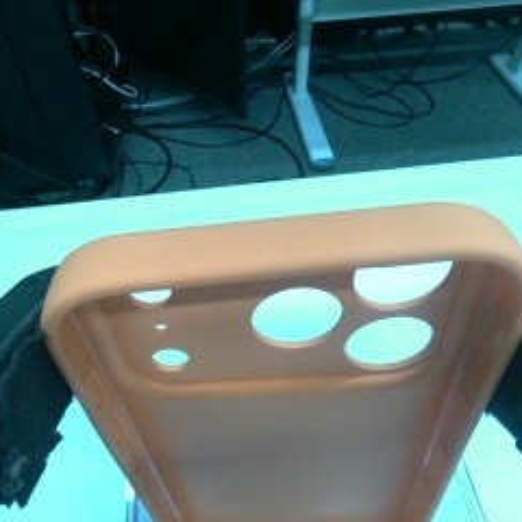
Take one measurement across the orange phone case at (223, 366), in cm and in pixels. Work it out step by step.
True span ≈ 7.4 cm
Edge pixels: (61, 371), (506, 359)
Span in pixels = √((506 − 61)² + (371 − 359)²) = 445 px
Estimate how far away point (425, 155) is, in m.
1.357
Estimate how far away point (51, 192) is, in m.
1.279
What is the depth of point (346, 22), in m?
1.720
